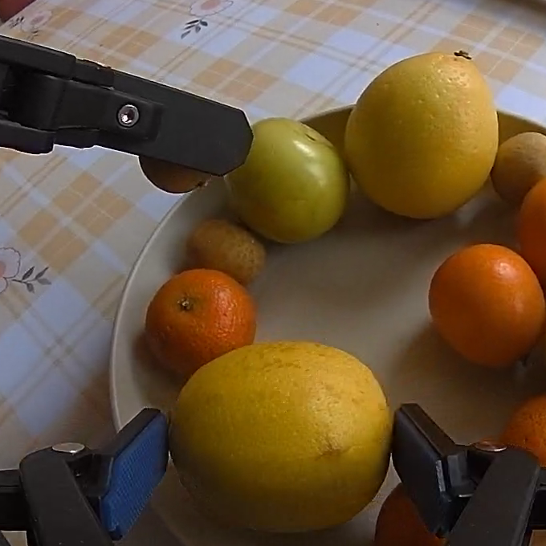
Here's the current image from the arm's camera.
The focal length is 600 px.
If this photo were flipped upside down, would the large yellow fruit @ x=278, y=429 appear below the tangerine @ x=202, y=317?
no
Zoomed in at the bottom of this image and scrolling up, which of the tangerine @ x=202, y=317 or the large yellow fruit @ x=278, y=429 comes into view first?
the large yellow fruit
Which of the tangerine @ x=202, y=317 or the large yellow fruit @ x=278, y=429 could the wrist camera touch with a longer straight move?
the tangerine
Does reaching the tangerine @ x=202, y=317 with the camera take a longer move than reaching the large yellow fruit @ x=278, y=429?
yes
